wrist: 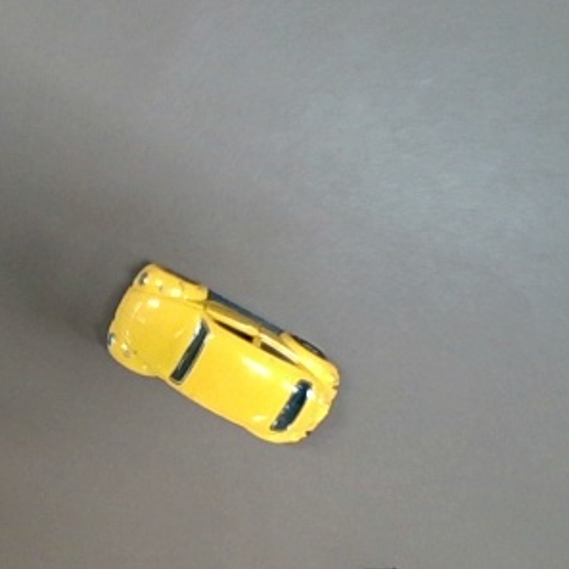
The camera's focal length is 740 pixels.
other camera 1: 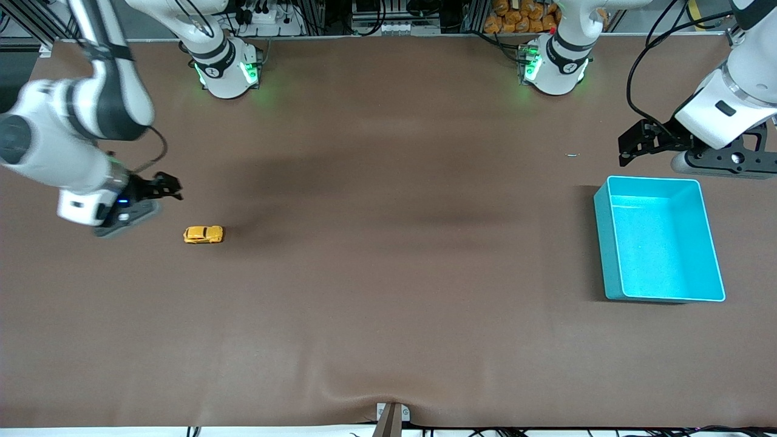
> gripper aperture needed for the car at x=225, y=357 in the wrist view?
I'd put it at 4.2 centimeters.
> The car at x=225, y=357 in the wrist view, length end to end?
Approximately 9.8 centimeters.
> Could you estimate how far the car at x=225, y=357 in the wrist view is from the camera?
Around 29.5 centimeters.
